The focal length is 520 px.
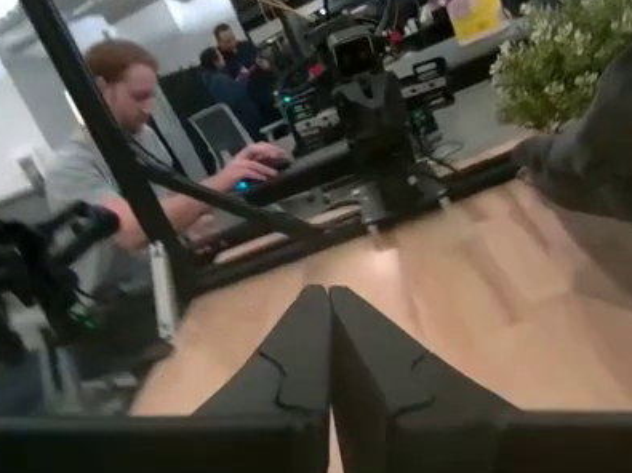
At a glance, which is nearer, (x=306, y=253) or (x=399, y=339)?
(x=399, y=339)

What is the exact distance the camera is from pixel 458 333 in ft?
1.515

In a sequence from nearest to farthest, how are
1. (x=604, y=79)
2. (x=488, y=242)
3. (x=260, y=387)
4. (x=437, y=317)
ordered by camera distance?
(x=260, y=387) < (x=604, y=79) < (x=437, y=317) < (x=488, y=242)

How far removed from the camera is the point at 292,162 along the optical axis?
3.834ft

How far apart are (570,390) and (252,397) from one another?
1.160ft

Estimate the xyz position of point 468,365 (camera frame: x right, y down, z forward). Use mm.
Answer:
(119, 101, 419)

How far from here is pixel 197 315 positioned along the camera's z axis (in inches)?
29.13

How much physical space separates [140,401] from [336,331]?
0.559 meters

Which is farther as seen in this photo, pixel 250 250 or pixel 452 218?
pixel 250 250

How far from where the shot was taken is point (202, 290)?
81.3 cm

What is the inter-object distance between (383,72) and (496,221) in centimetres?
22.5

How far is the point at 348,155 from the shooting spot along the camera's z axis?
109.2 cm

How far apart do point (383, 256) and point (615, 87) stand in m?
0.398

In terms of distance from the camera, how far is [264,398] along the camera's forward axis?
0.061 m

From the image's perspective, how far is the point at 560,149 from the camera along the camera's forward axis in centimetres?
37.2

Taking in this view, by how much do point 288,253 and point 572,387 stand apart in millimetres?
483

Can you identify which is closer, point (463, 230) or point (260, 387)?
point (260, 387)

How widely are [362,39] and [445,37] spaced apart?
722mm

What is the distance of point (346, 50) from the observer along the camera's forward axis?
58.4 centimetres

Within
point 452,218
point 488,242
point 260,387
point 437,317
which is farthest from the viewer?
point 452,218

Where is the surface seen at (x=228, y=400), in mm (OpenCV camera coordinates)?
(-10, 19, 60)

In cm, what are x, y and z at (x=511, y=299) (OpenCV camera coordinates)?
(17.3, 5.6, 47.5)

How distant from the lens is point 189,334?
0.694m
